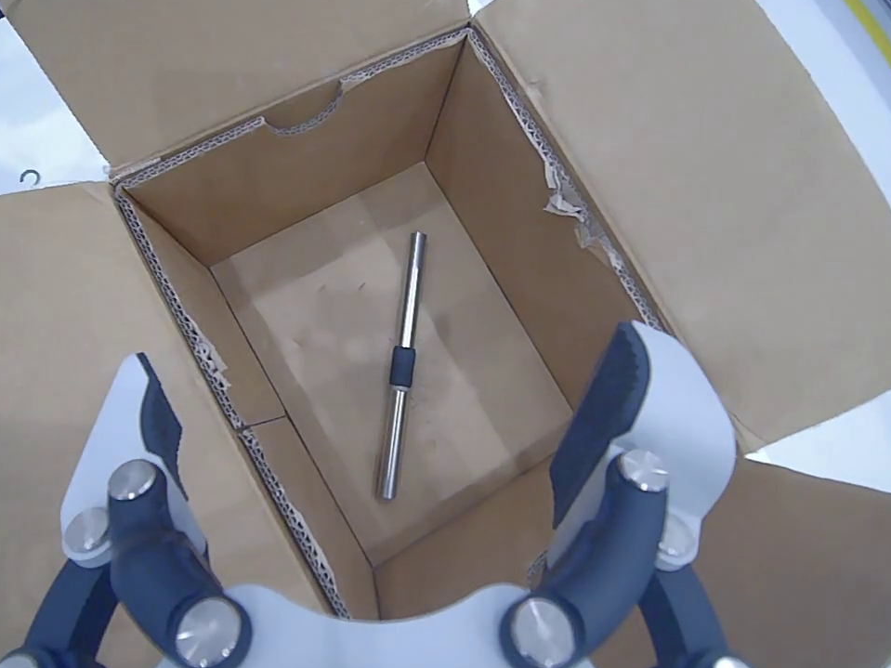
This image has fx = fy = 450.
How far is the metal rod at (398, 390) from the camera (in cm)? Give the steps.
Physical size ~ 22.1 cm
Endpoints: (384, 500), (419, 232)
Size in pixels = sqrt((419 - 384)**2 + (500 - 232)**2) = 270 px
Distance from the camera = focal length * physical size / size in pixels = 450 * 22.1 / 270 = 36.8 cm
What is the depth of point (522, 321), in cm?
39.8
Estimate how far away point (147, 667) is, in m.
0.156
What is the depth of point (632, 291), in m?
0.251
